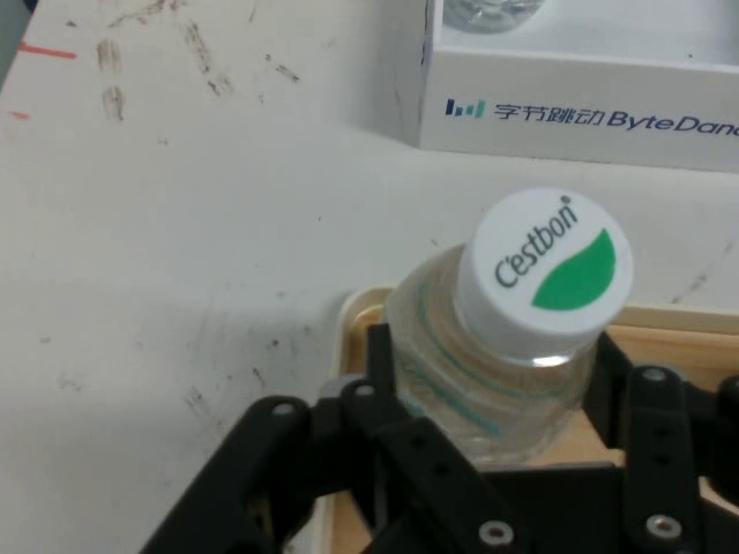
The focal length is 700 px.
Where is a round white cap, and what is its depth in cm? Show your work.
Position in the image: (545, 277)
Opposite edges: (495, 349), (593, 203)
Apparent span = √((593 − 495)² + (349 − 203)²) = 176 px
Real span ≈ 3.7 cm
Depth = focal length × real span / apparent span = 700 × 3.7 / 176 = 14.7 cm
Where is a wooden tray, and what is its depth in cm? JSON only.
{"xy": [694, 341], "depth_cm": 32.9}
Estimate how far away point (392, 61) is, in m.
0.378
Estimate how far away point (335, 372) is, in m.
0.310
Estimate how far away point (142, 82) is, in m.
0.373
